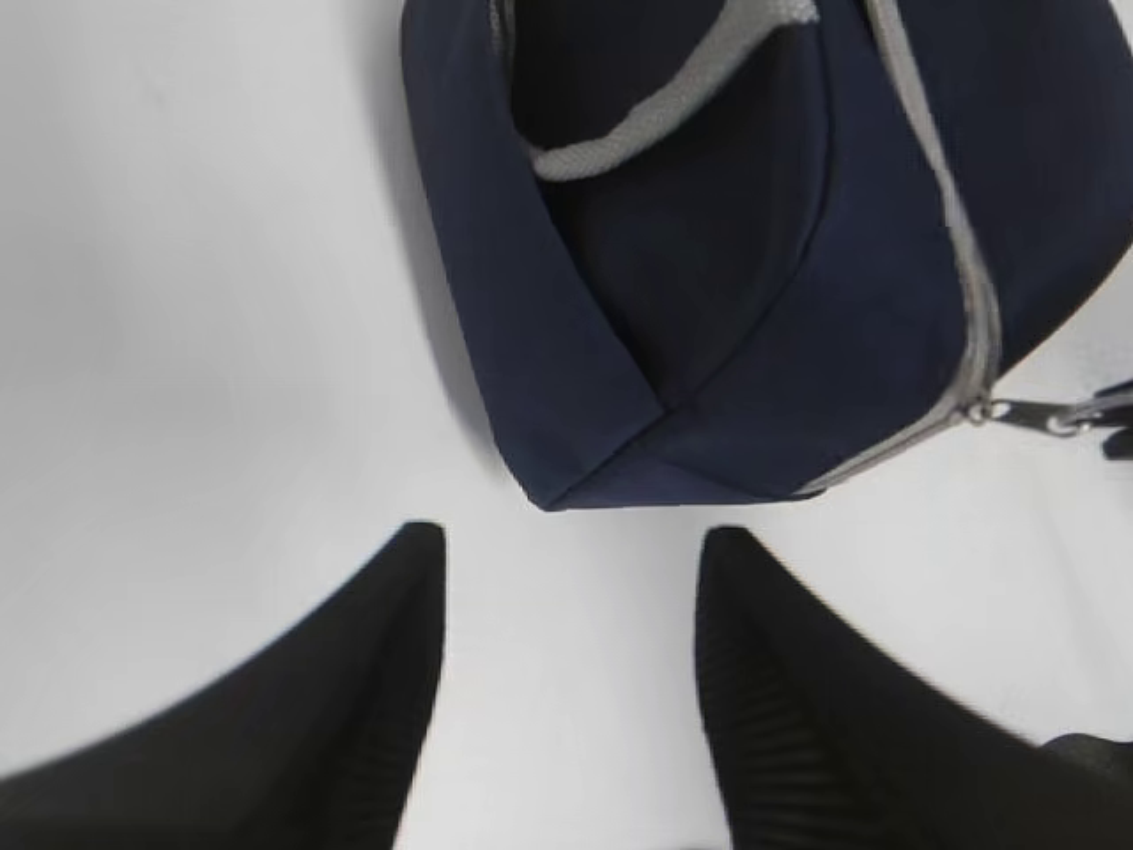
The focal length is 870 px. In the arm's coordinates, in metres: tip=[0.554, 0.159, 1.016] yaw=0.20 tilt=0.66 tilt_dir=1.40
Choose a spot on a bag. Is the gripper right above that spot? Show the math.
Bag: at (746, 231)
Going straight down, the gripper lands at: (402, 612)
Error right in the picture ≈ 0.051 m
Error up in the picture ≈ 0.087 m
Picture right, in the arm's axes = (cos(yaw), sin(yaw)) = (cos(0.20), sin(0.20)) = (0.980, 0.199)
Picture up, in the arm's axes = (-sin(yaw), cos(yaw)) = (-0.199, 0.980)
Move = error right · picture right + error up · picture up = 0.051 · (0.980, 0.199) + 0.087 · (-0.199, 0.980) = (0.033, 0.095) m
Goal = tip + move = (0.554, 0.159) + (0.033, 0.095) = (0.587, 0.254) m
Length of the move = √(0.033² + 0.095²) = 0.101 m
Lined up (within 0.02 m)? 0.101 ≥ 0.02, so no
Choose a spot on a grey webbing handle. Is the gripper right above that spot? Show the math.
Grey webbing handle: at (655, 114)
Going straight down, the gripper lands at: (402, 612)
Error right in the picture ≈ 0.036 m
Error up in the picture ≈ 0.122 m
Picture right, in the arm's axes = (cos(yaw), sin(yaw)) = (cos(0.20), sin(0.20)) = (0.980, 0.199)
Picture up, in the arm's axes = (-sin(yaw), cos(yaw)) = (-0.199, 0.980)
Move = error right · picture right + error up · picture up = 0.036 · (0.980, 0.199) + 0.122 · (-0.199, 0.980) = (0.011, 0.127) m
Goal = tip + move = (0.554, 0.159) + (0.011, 0.127) = (0.565, 0.286) m
Length of the move = √(0.011² + 0.127²) = 0.127 m
Lined up (within 0.02 m)? 0.127 ≥ 0.02, so no
